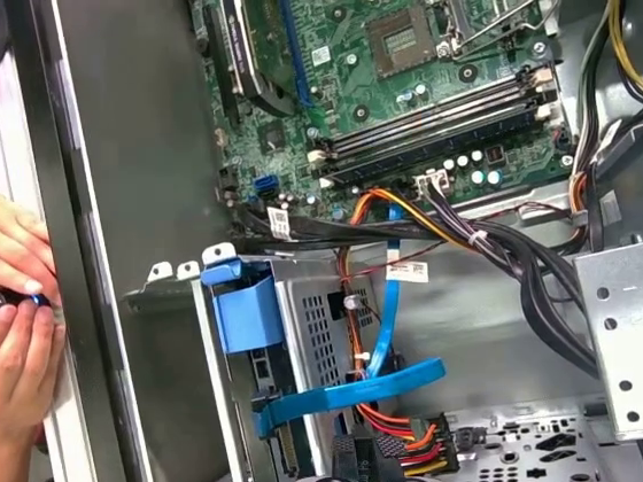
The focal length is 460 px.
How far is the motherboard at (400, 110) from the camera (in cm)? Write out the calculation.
Real span ≈ 25.7 cm
Edge pixels: (212, 110), (562, 110)
Span in pixels = 562 - 212 = 350 px
Distance = focal length × real span / span in pixels = 460 × 25.7 / 350 = 33.8 cm
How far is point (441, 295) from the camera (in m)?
0.33
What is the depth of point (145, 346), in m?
0.25
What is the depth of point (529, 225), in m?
0.30
